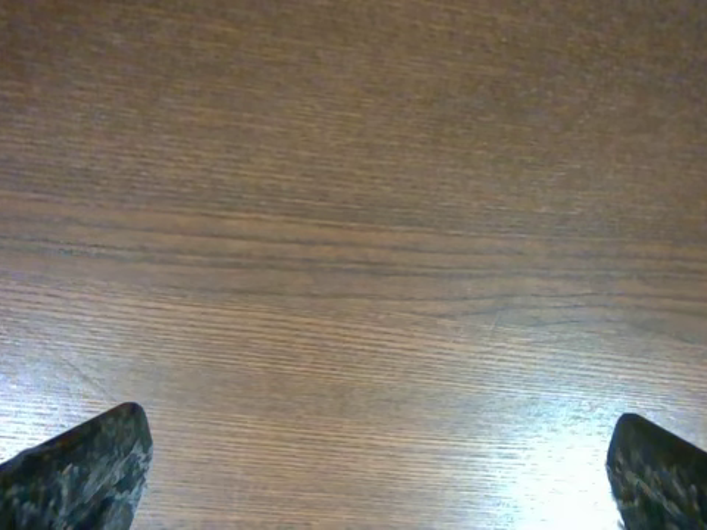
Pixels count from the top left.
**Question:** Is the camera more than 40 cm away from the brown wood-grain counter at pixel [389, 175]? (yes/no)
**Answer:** no

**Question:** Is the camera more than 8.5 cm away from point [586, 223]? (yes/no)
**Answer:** yes

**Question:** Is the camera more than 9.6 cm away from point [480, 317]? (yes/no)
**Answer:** yes

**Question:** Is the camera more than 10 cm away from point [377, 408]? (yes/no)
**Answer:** yes

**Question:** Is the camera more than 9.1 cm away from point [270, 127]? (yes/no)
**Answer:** yes

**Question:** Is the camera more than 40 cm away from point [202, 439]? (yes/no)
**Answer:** no

